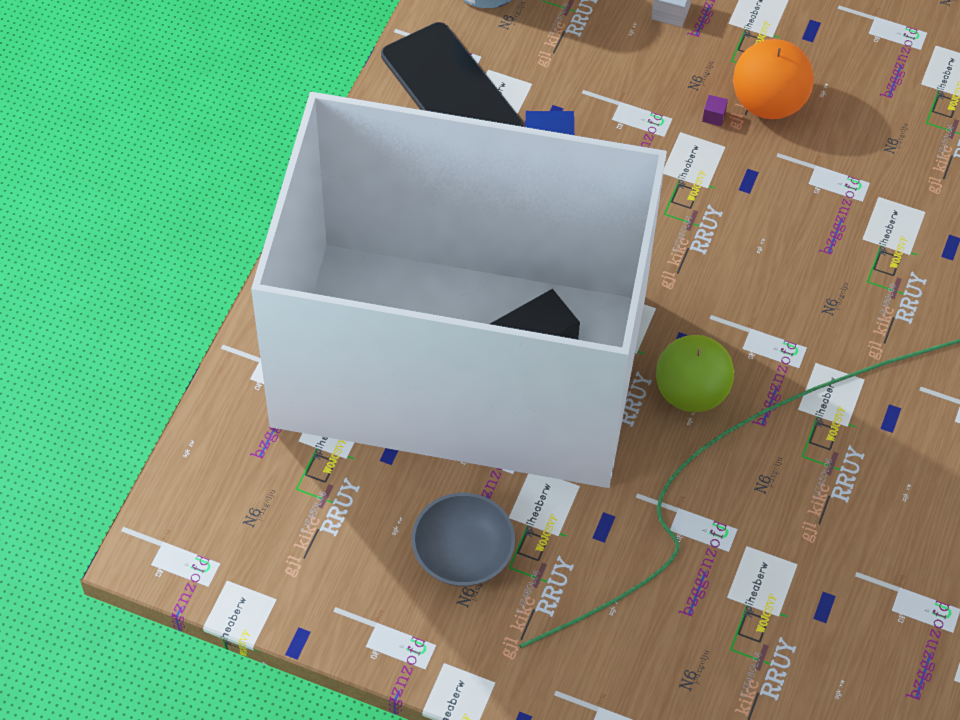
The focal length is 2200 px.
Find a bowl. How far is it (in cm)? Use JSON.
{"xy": [463, 539], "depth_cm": 186.0}
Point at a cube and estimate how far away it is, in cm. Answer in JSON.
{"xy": [715, 110], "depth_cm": 208.2}
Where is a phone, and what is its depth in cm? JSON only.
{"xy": [446, 76], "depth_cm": 211.2}
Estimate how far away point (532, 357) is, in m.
1.74
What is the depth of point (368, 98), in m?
2.11
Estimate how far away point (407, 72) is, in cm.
211.4
